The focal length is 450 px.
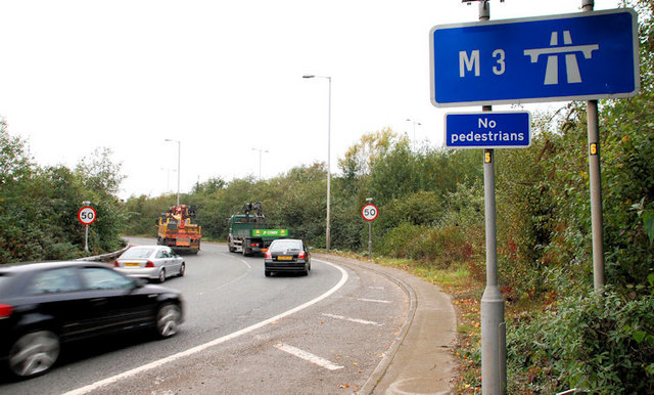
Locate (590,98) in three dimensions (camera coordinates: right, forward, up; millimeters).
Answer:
(2290, 3949, 858)

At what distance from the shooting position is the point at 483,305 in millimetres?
4164

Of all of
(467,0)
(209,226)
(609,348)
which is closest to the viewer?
(609,348)

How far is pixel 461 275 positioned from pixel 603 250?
12820 mm

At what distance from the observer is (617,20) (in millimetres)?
3945

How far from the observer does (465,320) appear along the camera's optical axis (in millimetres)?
9109

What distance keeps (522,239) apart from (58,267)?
333 inches

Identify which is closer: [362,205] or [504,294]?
[504,294]

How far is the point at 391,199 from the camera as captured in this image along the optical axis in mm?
31141

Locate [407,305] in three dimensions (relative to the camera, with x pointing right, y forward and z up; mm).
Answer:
(2047, 11578, -2751)

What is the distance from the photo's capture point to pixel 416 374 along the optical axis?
5.85 m

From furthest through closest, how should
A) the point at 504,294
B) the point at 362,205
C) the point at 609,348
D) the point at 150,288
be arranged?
1. the point at 362,205
2. the point at 504,294
3. the point at 150,288
4. the point at 609,348

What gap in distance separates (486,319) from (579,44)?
8.54 feet

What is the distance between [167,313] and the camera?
26.7 ft

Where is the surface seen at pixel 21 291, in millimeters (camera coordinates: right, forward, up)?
(-3983, 5926, -1221)

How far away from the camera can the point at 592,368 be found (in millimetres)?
3621

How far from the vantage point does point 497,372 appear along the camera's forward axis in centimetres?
411

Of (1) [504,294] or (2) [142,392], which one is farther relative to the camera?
(1) [504,294]

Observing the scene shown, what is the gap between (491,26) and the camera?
428 centimetres

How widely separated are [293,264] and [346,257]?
420 inches

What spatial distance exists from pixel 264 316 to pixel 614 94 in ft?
26.4

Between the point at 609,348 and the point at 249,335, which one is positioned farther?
the point at 249,335

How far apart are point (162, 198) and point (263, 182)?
3145 centimetres
